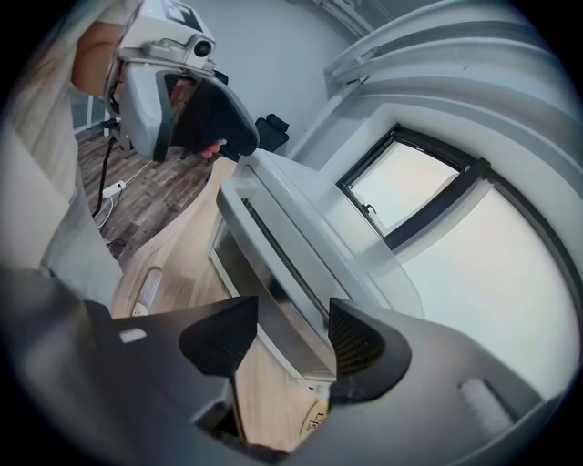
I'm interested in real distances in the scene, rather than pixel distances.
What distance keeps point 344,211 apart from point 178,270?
35.2cm

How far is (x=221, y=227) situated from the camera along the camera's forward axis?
0.795 feet

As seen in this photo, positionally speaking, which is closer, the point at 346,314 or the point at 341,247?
the point at 346,314

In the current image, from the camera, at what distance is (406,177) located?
34.51 inches

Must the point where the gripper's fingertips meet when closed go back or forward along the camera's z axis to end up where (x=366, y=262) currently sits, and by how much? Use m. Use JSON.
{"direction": "forward", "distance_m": 0.036}

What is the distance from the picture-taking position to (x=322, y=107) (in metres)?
1.580

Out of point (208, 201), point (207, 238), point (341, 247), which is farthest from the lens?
point (208, 201)

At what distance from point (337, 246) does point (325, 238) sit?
0.013m

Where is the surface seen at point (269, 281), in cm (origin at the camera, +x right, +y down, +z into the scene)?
(-2.0, 4.1, 10.6)

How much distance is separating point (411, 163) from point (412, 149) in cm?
16.1

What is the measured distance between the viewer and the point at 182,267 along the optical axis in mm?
246

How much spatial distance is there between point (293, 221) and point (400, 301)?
16.2cm

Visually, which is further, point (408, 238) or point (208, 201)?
point (408, 238)

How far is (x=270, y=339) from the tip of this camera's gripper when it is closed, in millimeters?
214

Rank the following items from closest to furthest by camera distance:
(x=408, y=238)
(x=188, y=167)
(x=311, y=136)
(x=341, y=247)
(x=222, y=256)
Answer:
(x=341, y=247) → (x=222, y=256) → (x=408, y=238) → (x=188, y=167) → (x=311, y=136)

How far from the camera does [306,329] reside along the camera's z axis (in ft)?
0.317

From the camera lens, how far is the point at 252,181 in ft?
0.504

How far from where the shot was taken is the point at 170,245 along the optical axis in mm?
252

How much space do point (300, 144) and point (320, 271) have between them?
1.998 metres

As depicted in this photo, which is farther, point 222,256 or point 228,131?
point 222,256

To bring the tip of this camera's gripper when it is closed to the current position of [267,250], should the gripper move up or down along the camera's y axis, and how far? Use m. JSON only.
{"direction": "up", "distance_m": 0.037}

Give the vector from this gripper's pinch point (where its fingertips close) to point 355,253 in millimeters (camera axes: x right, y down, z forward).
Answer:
(73, -29, 32)

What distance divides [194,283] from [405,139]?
1696 mm

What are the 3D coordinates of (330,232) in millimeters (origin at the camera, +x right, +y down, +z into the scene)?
(35, 1, 130)

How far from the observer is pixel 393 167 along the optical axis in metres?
1.002

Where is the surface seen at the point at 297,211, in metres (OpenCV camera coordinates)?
(0.003, -0.019, 0.133)

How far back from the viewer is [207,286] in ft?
0.847
